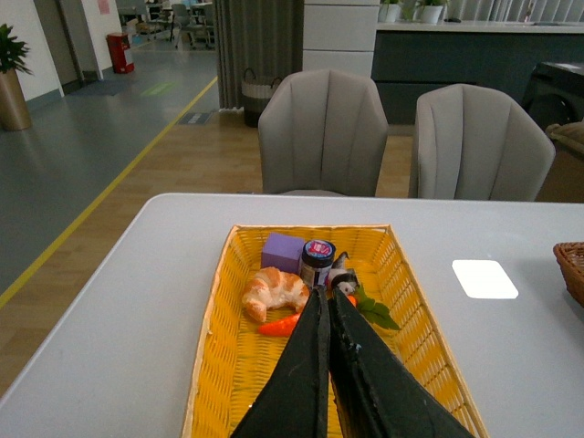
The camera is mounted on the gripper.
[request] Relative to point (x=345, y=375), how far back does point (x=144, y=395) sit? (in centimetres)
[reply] About 34.9 centimeters further away.
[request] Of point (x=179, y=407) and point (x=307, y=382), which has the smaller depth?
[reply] The closer one is point (x=307, y=382).
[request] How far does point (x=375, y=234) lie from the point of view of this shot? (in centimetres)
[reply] Its depth is about 62.2 centimeters.
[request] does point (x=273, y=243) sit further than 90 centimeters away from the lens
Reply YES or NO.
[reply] NO
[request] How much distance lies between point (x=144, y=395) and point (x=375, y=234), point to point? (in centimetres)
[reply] Around 41.6 centimeters, point to point.
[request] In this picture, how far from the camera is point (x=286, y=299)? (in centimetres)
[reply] The camera is 52.2 centimeters from point (x=286, y=299).
